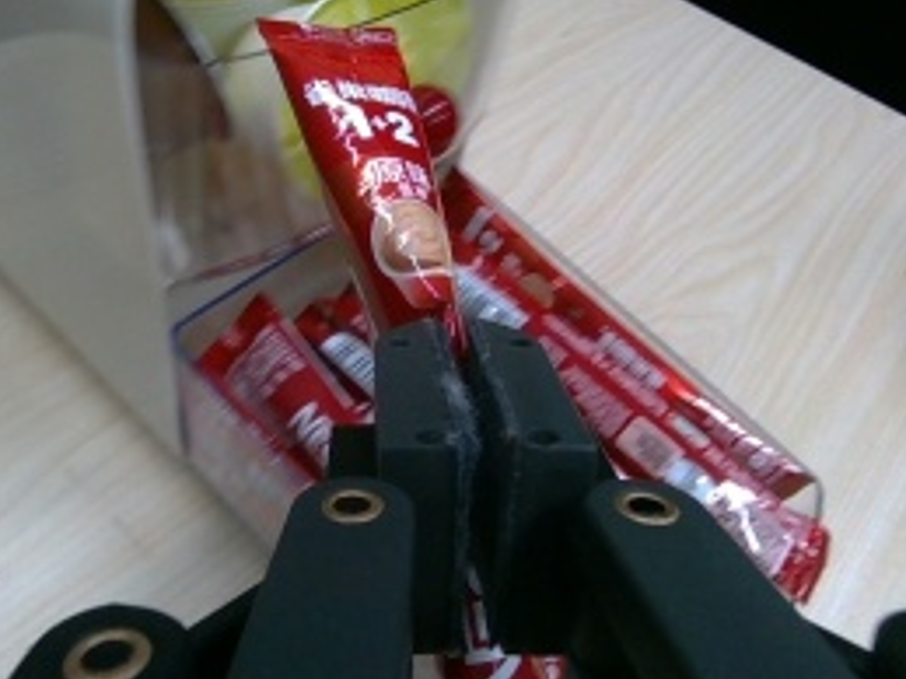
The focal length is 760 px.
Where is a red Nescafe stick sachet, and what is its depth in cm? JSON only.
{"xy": [341, 64], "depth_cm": 13.1}
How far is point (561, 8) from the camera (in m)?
0.522
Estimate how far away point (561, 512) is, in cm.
7.8
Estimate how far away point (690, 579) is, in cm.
6.2
